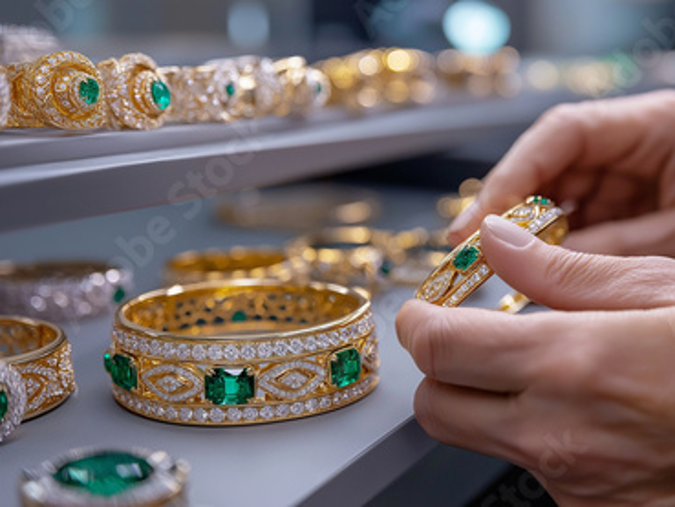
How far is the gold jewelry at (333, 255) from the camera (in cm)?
43.5
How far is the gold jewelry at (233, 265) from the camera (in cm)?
44.6
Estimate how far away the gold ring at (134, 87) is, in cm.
33.2
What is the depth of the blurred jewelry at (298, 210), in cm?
59.8
